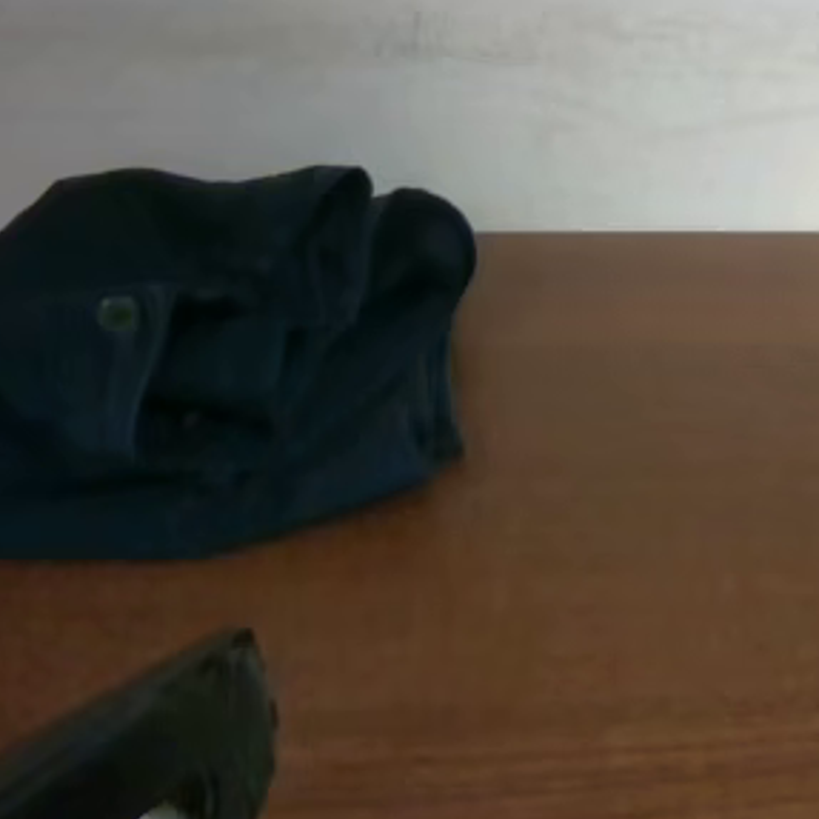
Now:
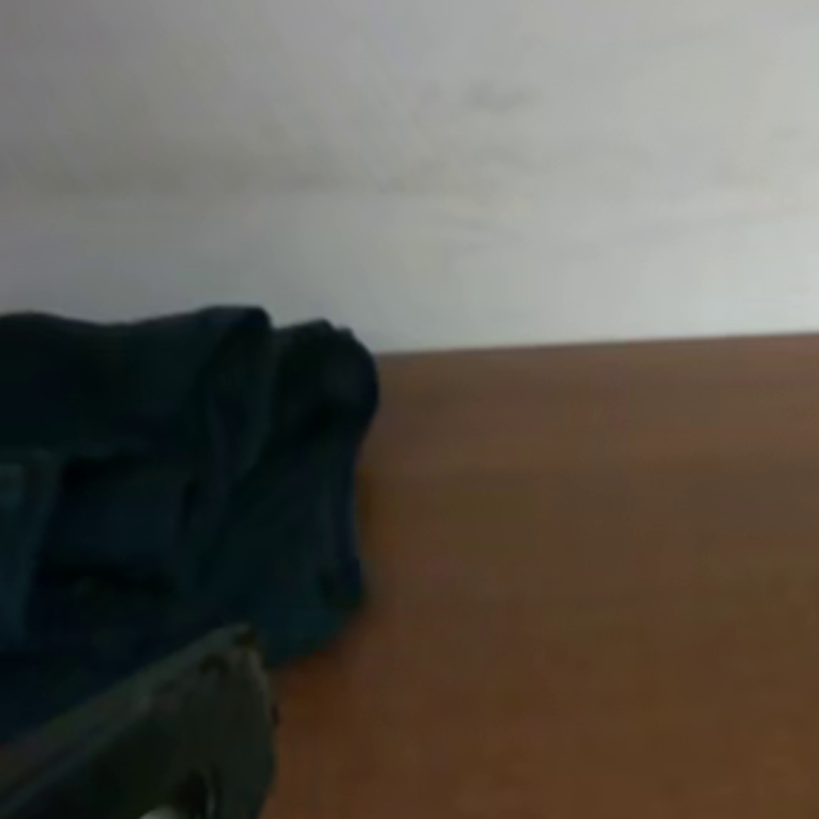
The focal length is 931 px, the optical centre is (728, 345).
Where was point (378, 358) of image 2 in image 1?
[475, 230]
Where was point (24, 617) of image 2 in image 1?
[136, 440]
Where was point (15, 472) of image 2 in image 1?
[128, 303]
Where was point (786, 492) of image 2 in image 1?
out of view
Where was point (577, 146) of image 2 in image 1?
[680, 23]
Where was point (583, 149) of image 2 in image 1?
[686, 26]
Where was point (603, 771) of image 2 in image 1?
[689, 629]
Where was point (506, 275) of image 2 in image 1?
[602, 157]
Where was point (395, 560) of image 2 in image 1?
[486, 421]
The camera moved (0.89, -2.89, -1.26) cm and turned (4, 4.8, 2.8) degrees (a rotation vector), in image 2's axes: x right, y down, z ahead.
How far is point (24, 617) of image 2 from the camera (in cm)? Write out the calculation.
Match in image 1: (136, 440)
Lens distortion: too large to triangulate
Depth by eye ≈ 33.0 cm
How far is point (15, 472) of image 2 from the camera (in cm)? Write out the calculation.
Match in image 1: (128, 303)
Lens distortion: too large to triangulate
Depth by eye ≈ 35.2 cm
